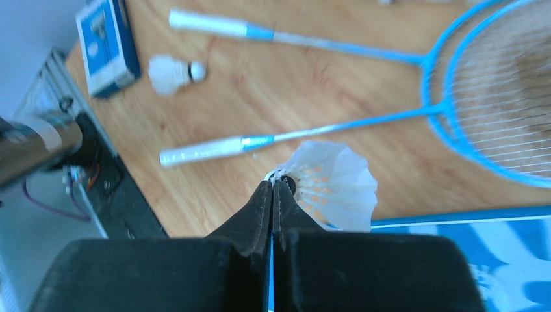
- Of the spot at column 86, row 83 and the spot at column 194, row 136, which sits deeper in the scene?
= spot at column 86, row 83
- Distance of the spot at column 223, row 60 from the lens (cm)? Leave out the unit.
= 45.6
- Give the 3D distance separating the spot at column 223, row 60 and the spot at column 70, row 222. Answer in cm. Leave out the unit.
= 47.7
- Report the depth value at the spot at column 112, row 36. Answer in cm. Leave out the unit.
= 53.4
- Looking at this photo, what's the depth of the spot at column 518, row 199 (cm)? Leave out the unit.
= 28.6
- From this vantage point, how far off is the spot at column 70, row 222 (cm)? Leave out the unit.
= 58.4
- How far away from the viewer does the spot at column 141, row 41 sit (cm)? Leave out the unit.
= 54.1
